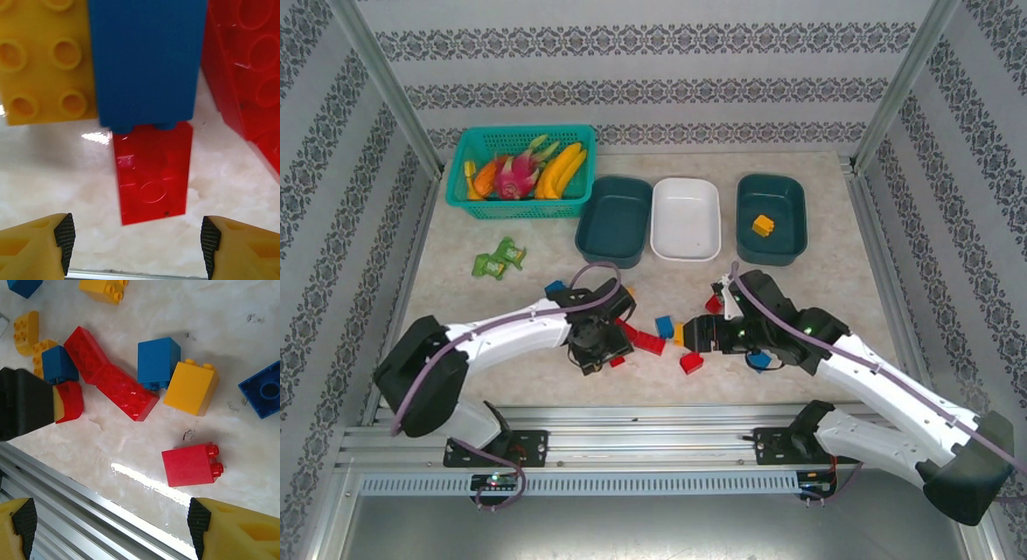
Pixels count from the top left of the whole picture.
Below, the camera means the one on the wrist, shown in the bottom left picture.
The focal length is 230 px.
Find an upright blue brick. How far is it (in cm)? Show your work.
Pixel: (158, 361)
Opposite edges: (159, 339), (159, 390)
Apparent size = 390 - 339 = 51 px
Physical size ≈ 4.7 cm
Distance from the camera = focal length × physical size / apparent size = 230 × 4.7 / 51 = 21.2 cm
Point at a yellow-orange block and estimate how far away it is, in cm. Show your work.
Pixel: (192, 388)
Opposite edges: (183, 410), (199, 366)
Apparent size = √((199 - 183)² + (410 - 366)²) = 47 px
Physical size ≈ 3.8 cm
Distance from the camera = focal length × physical size / apparent size = 230 × 3.8 / 47 = 18.6 cm
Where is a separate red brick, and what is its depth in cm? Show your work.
Pixel: (190, 465)
Opposite edges: (190, 446), (197, 484)
Apparent size = √((197 - 190)² + (484 - 446)²) = 39 px
Physical size ≈ 3.1 cm
Distance from the camera = focal length × physical size / apparent size = 230 × 3.1 / 39 = 18.3 cm
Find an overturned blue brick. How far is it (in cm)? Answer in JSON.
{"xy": [270, 389], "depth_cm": 17.0}
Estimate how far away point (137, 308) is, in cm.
25.2
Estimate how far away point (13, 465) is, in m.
0.385
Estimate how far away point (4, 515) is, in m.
0.074
